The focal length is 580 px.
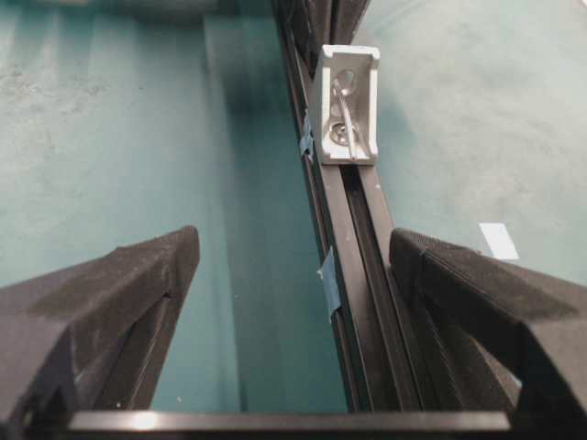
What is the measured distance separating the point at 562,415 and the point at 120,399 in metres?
0.085

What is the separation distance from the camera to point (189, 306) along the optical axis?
19.1cm

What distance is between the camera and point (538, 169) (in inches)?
10.29

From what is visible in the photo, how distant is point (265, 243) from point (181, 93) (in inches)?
3.54

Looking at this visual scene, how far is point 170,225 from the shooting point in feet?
0.695

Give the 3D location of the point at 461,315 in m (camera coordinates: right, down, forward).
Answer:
(0.036, 0.020, 0.119)

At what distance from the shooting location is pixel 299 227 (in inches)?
8.64

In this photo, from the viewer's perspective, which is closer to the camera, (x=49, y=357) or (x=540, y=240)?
(x=49, y=357)

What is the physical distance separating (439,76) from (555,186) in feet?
0.271

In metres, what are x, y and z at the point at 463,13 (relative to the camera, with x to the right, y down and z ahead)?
(0.106, -0.120, 0.344)

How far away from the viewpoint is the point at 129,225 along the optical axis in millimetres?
209

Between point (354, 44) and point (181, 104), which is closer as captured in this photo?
point (181, 104)

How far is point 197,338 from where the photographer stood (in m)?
0.184

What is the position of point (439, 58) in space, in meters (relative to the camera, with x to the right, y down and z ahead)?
(0.083, -0.084, 0.310)

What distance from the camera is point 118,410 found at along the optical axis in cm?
12.1

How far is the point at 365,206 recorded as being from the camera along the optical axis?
18.4 cm

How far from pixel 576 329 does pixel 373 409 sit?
0.203 feet

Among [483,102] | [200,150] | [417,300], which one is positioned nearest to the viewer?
[417,300]

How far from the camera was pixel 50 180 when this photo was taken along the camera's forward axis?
0.713ft

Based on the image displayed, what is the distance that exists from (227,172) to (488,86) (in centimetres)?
15.1

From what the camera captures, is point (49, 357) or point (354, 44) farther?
point (354, 44)

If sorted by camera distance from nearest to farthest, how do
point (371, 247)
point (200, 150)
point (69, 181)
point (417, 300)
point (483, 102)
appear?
point (417, 300)
point (371, 247)
point (69, 181)
point (200, 150)
point (483, 102)
